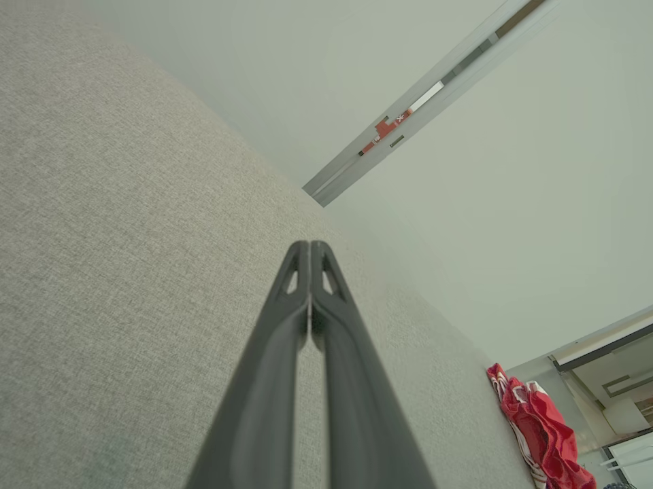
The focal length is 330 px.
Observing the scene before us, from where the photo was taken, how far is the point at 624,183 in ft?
2.63

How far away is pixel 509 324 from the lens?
1.09 metres

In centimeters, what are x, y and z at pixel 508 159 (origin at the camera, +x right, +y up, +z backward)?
(40.9, 19.4, -76.9)

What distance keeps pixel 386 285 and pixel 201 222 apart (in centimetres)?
30.7

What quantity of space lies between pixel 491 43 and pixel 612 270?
2.398ft

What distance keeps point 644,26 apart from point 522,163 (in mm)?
315

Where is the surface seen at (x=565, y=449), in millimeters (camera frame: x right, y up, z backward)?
(342, -295, -493)

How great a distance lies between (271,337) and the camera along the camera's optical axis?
0.07 m

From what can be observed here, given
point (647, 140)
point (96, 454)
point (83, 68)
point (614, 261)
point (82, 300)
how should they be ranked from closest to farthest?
point (96, 454) < point (82, 300) < point (83, 68) < point (647, 140) < point (614, 261)

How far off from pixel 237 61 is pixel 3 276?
645mm

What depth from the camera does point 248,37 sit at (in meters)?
0.63

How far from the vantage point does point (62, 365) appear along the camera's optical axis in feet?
0.49

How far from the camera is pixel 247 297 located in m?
0.26

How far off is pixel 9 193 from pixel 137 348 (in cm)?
11.4

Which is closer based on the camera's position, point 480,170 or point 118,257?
point 118,257

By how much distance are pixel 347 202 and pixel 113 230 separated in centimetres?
66.9

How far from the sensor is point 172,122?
1.060 feet

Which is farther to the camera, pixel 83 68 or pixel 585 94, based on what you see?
pixel 585 94

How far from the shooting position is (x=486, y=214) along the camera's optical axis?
0.85 meters

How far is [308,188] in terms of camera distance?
82.2cm

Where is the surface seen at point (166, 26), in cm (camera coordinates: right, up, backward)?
(-31.9, 43.9, -61.4)

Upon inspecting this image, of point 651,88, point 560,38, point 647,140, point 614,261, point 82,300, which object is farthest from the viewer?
point 614,261

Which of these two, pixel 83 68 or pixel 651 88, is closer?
pixel 83 68
